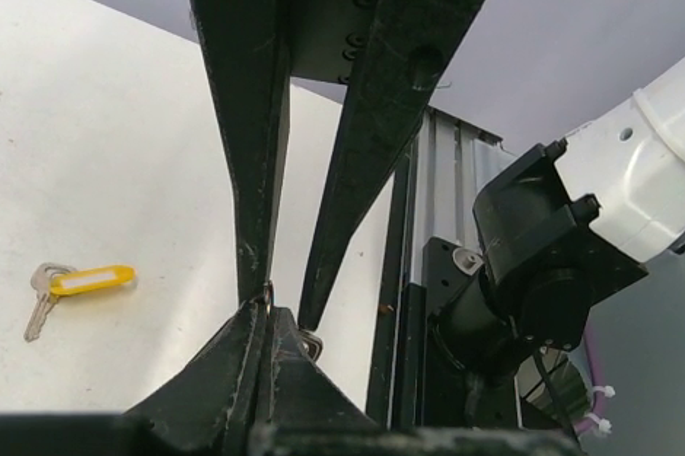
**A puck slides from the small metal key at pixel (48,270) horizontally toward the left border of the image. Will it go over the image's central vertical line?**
no

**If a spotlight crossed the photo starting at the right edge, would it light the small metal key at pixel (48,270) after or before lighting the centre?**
after

